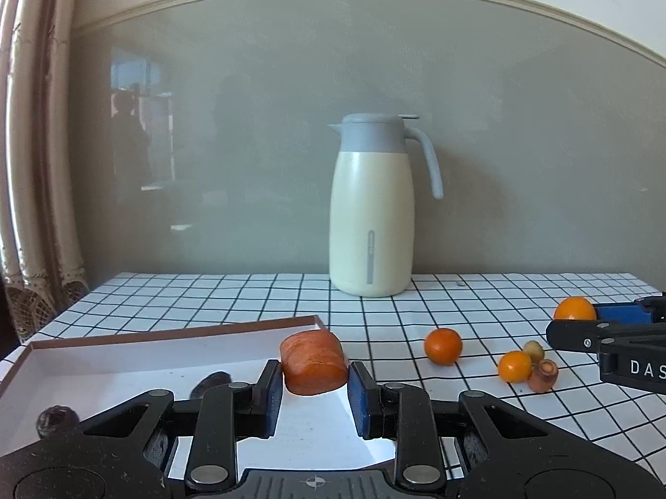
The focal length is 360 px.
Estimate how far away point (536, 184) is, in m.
0.604
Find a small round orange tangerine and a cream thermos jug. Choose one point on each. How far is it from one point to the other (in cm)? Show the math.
Small round orange tangerine: at (443, 345), depth ≈ 36.6 cm
Cream thermos jug: at (371, 207), depth ≈ 50.8 cm
Gap across the image ≈ 18.4 cm
Depth gap = 50.8 - 36.6 = 14.2 cm
Total distance = √(gap across the image² + depth gap²) = √(18.4² + 14.2²) = 23.2 cm
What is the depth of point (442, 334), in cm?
37.3
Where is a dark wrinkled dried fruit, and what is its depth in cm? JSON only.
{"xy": [55, 419], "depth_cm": 23.3}
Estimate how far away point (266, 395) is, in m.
0.110
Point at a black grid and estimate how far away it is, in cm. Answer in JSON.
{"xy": [498, 312], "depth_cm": 49.7}
